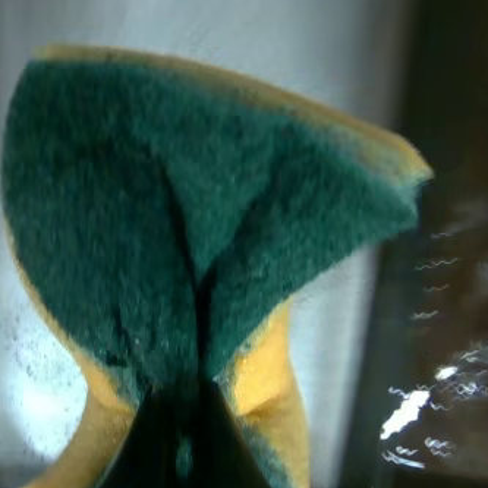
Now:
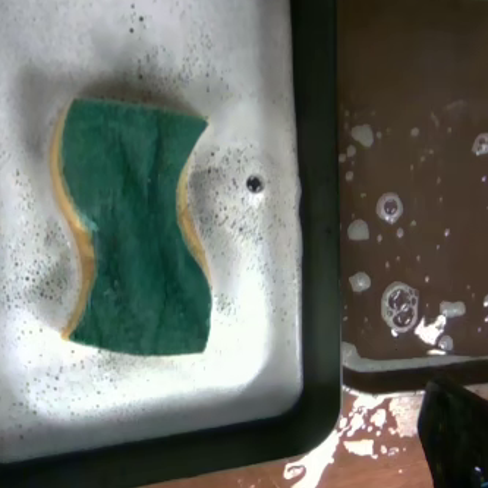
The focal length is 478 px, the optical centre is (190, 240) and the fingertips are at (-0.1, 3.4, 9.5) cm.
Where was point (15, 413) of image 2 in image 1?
[14, 456]
